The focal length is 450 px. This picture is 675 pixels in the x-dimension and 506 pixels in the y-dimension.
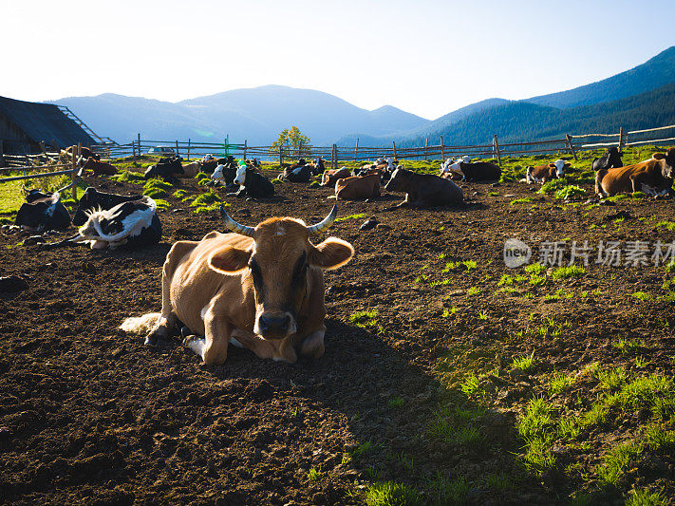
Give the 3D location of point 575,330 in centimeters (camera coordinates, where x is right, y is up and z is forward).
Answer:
(254, -83, 484)

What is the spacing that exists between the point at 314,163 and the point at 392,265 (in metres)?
24.7

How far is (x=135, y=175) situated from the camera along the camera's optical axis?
27.9 metres

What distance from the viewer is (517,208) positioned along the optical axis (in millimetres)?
13330

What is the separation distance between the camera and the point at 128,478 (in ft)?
11.1

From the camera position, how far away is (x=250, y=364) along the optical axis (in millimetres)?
4989

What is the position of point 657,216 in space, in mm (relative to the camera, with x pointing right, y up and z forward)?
(7169, 809, 10188)

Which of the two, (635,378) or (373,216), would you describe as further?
(373,216)

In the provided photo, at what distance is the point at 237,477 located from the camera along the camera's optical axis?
3348 mm

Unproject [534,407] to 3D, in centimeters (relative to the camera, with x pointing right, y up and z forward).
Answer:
(160, -125, 367)

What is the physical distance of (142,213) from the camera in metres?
11.1

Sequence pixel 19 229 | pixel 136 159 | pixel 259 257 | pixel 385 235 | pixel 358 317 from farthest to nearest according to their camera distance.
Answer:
pixel 136 159, pixel 19 229, pixel 385 235, pixel 358 317, pixel 259 257

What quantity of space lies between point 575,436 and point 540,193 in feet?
49.7

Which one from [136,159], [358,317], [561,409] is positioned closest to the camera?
[561,409]

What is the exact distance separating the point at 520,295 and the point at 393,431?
3.57 m

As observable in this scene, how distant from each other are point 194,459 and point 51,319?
4365 millimetres

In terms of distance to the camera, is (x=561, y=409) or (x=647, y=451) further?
(x=561, y=409)

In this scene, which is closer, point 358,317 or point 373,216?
point 358,317

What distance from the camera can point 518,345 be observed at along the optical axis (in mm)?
4800

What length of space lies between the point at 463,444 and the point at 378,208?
13.1m

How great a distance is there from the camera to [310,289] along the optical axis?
5.21 m

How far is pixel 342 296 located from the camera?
7.27 meters

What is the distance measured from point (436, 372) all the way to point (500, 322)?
1.34 metres
